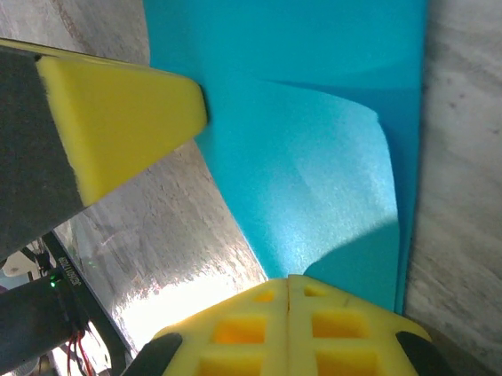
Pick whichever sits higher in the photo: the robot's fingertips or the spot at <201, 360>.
The robot's fingertips.

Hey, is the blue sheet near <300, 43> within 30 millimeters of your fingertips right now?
No.

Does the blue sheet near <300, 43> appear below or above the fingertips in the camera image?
Above.

